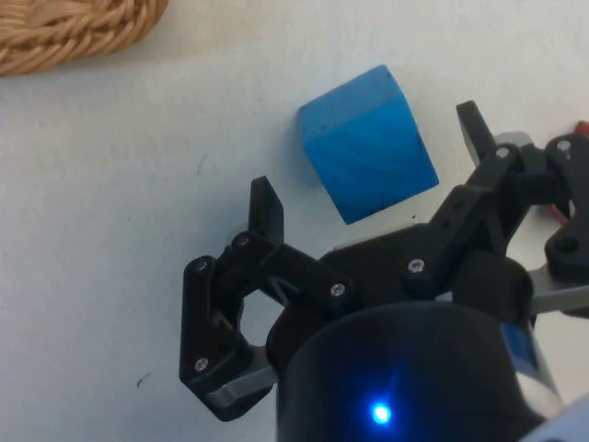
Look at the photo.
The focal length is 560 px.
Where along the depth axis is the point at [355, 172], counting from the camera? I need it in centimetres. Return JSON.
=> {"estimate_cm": 25.5}
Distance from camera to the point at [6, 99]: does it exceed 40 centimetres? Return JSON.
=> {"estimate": false}
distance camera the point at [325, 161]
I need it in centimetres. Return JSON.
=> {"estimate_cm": 25.1}
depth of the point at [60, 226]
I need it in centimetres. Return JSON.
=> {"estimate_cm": 32.2}
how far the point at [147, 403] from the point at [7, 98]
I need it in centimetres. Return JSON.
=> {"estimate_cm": 22.8}
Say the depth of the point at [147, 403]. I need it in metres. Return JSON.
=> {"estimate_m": 0.402}
